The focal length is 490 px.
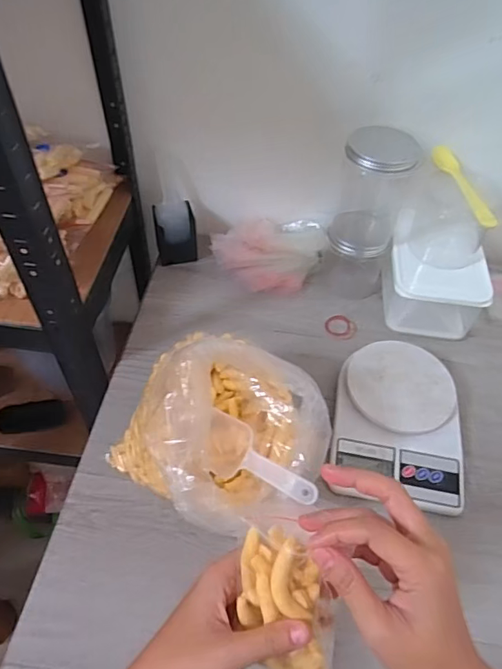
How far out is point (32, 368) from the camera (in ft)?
3.144

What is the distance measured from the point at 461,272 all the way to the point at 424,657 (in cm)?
54.3

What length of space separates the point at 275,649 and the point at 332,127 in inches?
28.19

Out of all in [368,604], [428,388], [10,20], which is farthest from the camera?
[10,20]

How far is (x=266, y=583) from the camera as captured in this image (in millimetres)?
297

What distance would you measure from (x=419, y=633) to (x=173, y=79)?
2.394 feet

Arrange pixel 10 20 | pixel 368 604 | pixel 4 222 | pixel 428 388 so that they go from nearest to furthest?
pixel 368 604 < pixel 4 222 < pixel 428 388 < pixel 10 20

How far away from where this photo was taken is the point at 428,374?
63.5 centimetres

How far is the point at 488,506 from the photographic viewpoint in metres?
0.571

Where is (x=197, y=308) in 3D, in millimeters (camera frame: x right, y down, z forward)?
(-80, -39, 740)

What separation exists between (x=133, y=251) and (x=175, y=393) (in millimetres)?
515

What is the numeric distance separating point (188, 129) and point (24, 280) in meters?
0.387

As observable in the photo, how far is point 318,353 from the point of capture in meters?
0.712

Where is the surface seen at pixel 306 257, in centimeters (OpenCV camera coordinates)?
(8.7, -12.1, 77.1)

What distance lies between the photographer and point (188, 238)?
797 mm

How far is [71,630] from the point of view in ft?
1.575

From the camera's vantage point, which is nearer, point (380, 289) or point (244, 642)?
point (244, 642)

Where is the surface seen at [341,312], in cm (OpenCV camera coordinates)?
(13.6, -3.3, 74.6)

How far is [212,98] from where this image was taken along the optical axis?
0.752m

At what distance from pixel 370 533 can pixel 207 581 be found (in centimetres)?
11.3

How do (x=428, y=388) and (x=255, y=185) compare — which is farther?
(x=255, y=185)

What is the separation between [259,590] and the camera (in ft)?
0.977

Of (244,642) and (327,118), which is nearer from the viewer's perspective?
(244,642)
